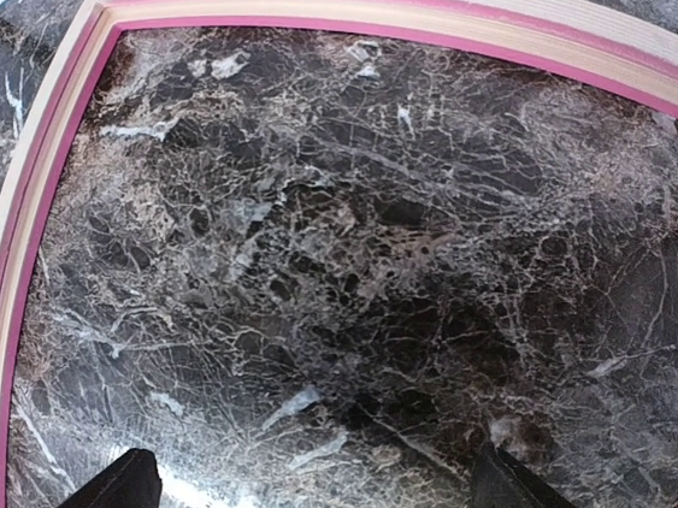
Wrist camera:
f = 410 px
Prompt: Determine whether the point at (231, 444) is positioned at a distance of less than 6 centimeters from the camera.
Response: no

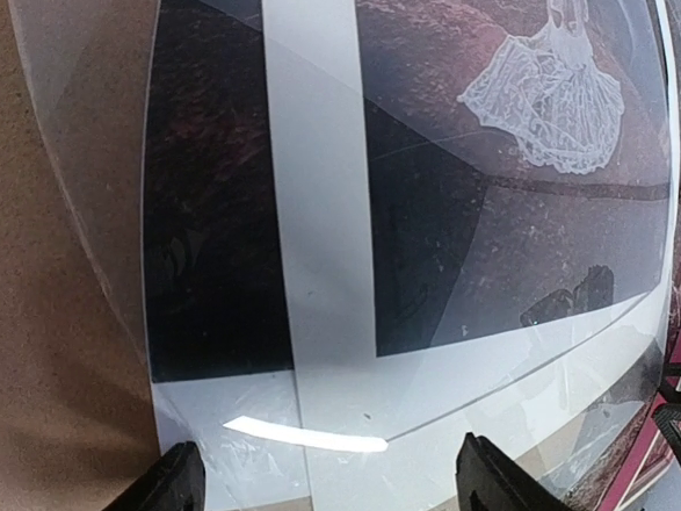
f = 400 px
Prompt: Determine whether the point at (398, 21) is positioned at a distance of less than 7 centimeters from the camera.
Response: no

